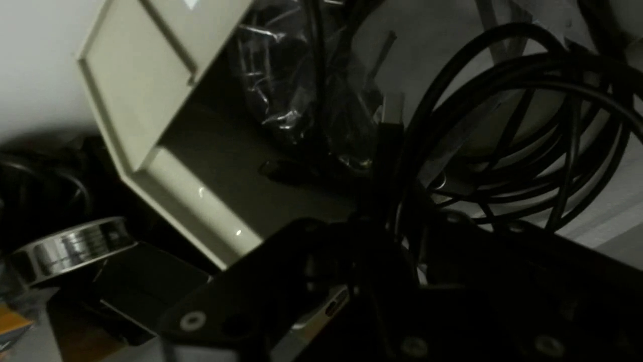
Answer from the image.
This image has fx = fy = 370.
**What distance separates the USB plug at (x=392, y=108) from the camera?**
Approximately 158 mm.

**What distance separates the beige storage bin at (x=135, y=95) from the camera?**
Approximately 142 mm.

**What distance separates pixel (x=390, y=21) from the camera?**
Approximately 209 mm.

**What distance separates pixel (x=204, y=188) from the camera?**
Approximately 148 mm.

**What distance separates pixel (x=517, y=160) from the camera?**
Approximately 276 mm.

